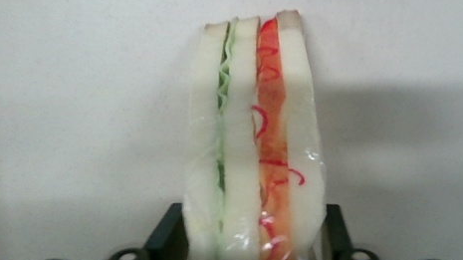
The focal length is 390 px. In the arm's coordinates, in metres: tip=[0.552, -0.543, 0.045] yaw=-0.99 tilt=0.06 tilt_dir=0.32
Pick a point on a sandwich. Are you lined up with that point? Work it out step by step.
Sandwich: at (254, 171)
Going straight down, the gripper lands at: (257, 220)
Error right in the image ~ 0.001 m
Error up in the image ~ 0.029 m
Image right, in the arm's axes = (cos(yaw), sin(yaw)) = (cos(-0.99), sin(-0.99)) = (0.549, -0.836)
Image up, in the arm's axes = (-sin(yaw), cos(yaw)) = (0.836, 0.549)
Move = error right * image right + error up * image up = 0.001 * (0.549, -0.836) + 0.029 * (0.836, 0.549) = (0.025, 0.015) m
New position = tip + move = (0.552, -0.543) + (0.025, 0.015) = (0.577, -0.528) m
Length of the move = sqrt(0.025**2 + 0.015**2) = 0.029 m
Lined up (within 0.02 m)? 0.029 >= 0.02, so no
